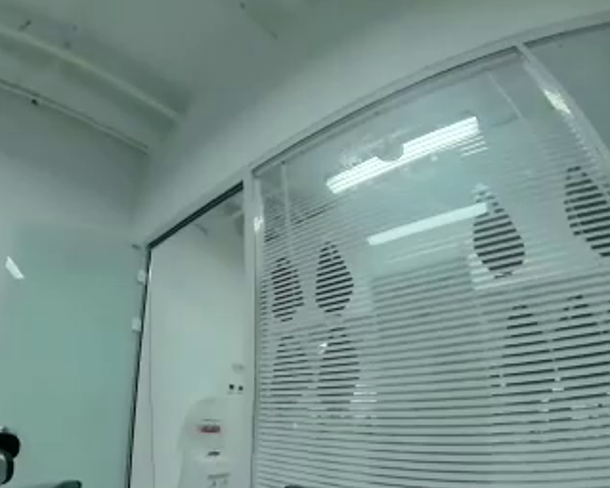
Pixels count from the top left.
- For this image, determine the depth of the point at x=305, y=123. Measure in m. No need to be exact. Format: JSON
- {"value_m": 1.39}
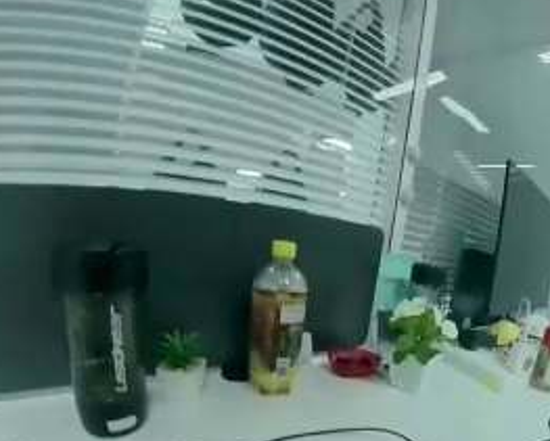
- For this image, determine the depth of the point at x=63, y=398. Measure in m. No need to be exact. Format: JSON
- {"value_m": 0.33}
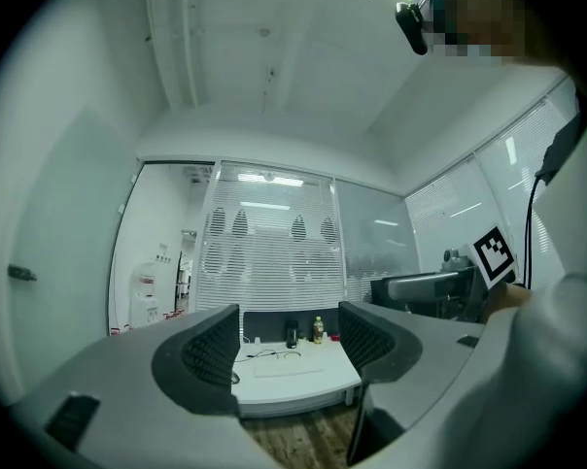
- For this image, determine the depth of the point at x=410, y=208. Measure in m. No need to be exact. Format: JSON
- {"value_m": 1.83}
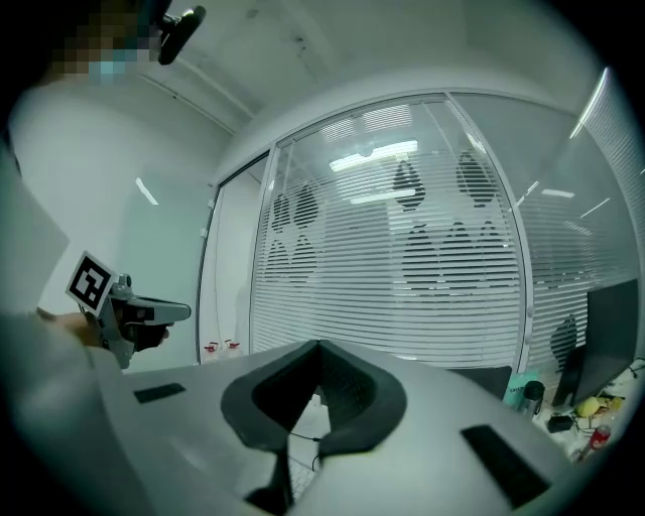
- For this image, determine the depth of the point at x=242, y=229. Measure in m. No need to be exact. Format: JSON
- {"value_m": 1.96}
